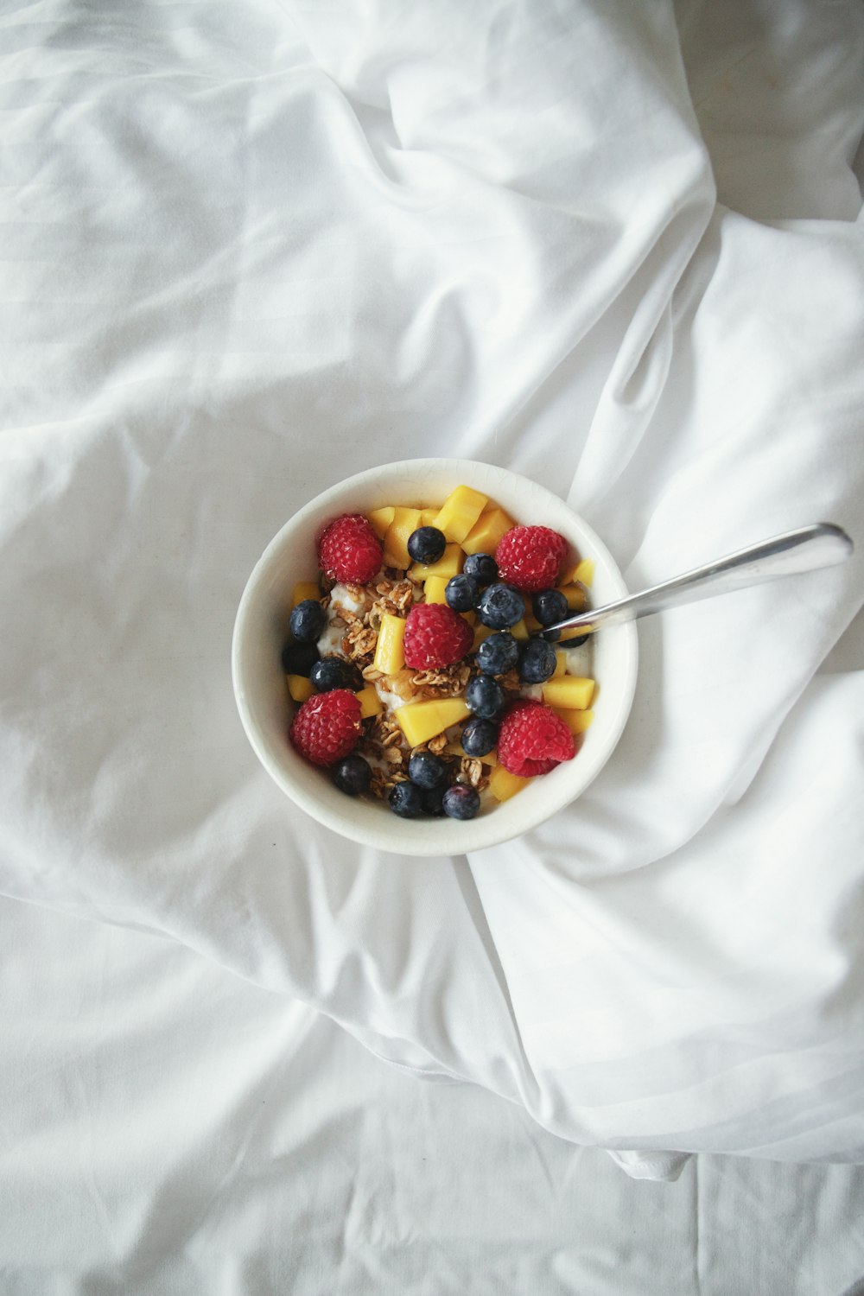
Looking at the raspberry located at (x=532, y=739), how wide is it? Tell me briefly.
=> Close to 2.6 centimetres.
how far away is the metal spoon from the camera in this shot
Tell me briefly.
=> Looks like 38.2 centimetres.
I need the actual distance from the metal spoon located at (x=723, y=577) to the white ceramic bowl located at (x=279, y=708), not the on-screen one. Tell me briefly.
=> It comes to 16.3 centimetres.
Give your best guess for how wide the white ceramic bowl is. Tell me briefly.
=> Probably around 13.9 centimetres.
